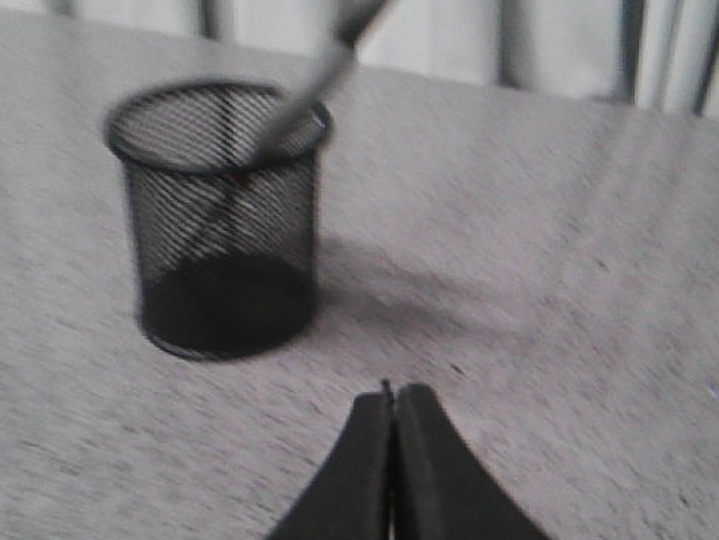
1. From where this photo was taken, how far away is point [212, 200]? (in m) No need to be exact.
About 0.27 meters.
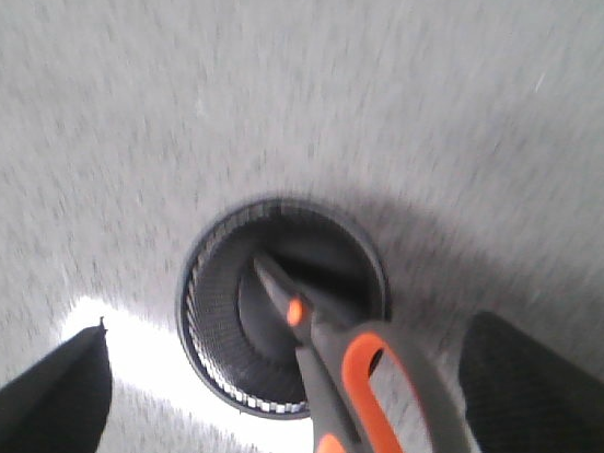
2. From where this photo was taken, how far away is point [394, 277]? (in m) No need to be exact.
About 0.32 meters.
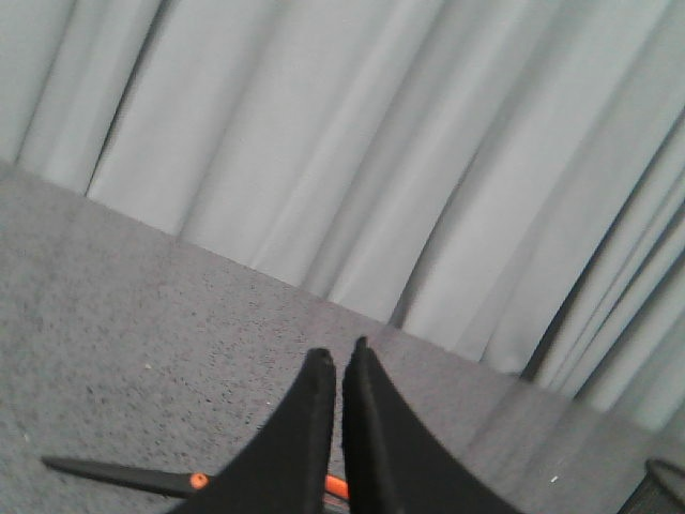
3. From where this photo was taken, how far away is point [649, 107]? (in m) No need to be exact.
About 0.68 meters.
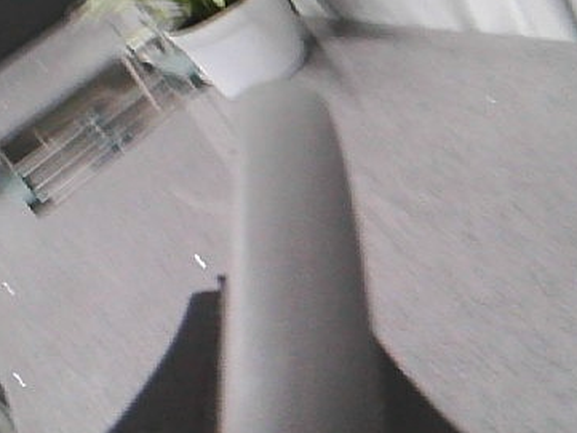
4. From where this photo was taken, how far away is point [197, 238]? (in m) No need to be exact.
About 0.88 meters.
